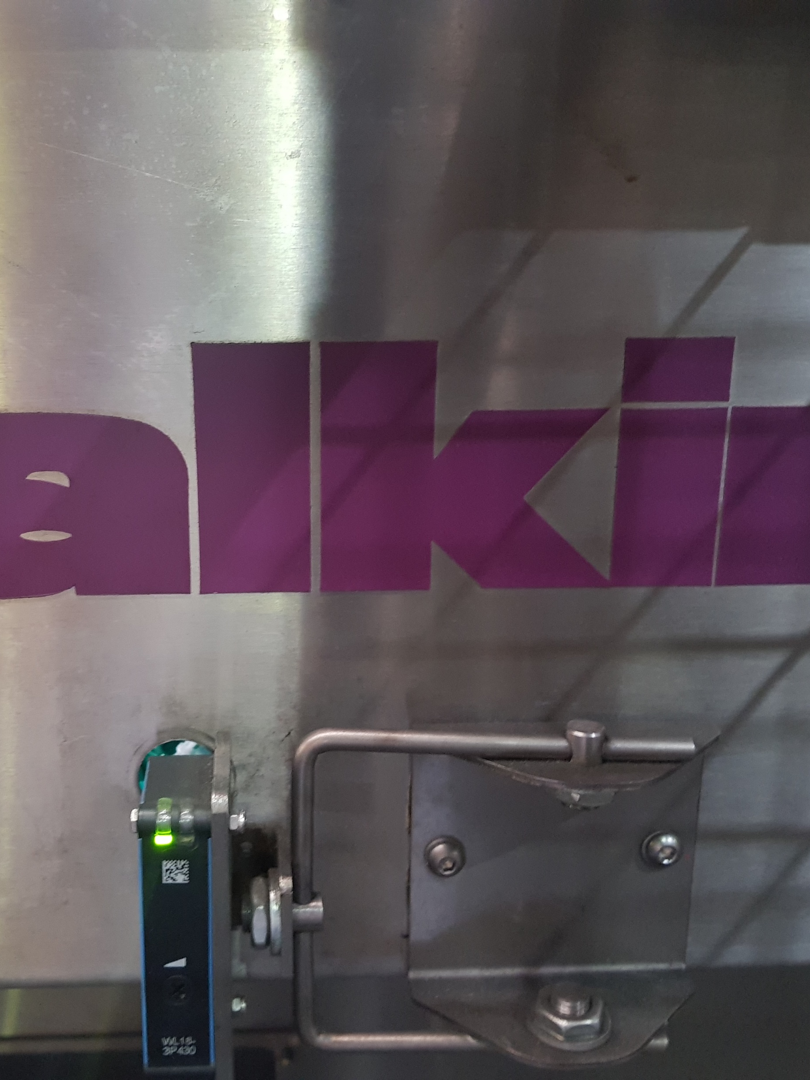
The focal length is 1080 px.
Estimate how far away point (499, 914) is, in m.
0.248
